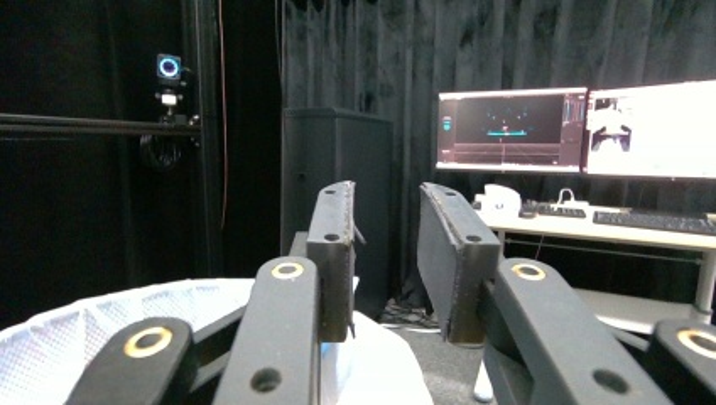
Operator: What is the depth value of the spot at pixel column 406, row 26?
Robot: 193.8 centimetres
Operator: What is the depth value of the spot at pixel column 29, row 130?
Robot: 92.7 centimetres
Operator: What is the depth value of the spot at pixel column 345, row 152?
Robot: 154.2 centimetres
